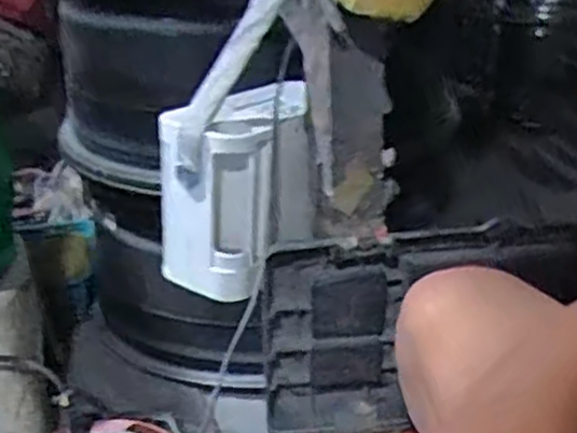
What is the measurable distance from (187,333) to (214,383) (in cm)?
7.5

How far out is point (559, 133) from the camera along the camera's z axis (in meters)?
1.316

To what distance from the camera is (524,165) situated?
1340 mm

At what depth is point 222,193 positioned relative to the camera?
688mm

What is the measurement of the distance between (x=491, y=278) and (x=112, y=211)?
2.096ft

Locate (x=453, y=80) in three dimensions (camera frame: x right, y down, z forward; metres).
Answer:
(0.296, -0.245, 1.456)

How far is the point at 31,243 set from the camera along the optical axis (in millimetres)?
1162

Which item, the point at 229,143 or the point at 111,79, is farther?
the point at 111,79

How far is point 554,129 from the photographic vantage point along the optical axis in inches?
51.71

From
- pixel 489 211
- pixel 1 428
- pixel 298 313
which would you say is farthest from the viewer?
pixel 489 211

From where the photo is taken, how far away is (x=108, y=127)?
0.963 m

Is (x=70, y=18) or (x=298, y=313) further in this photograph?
(x=70, y=18)

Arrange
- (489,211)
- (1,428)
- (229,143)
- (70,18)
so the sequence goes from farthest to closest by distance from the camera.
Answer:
(489,211) → (70,18) → (1,428) → (229,143)

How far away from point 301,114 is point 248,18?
9.5 cm

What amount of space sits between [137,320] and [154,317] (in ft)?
0.103

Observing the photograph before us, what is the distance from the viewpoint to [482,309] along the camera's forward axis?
1.724 ft

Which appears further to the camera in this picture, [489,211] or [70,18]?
[489,211]

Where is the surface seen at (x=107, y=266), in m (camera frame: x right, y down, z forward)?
(-0.244, 0.068, 1.082)

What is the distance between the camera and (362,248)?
670mm

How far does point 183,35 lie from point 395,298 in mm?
363

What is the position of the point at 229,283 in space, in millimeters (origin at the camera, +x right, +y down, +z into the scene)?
(-52, 59, 704)

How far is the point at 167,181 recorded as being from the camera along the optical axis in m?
0.682

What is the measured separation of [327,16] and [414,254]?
218mm
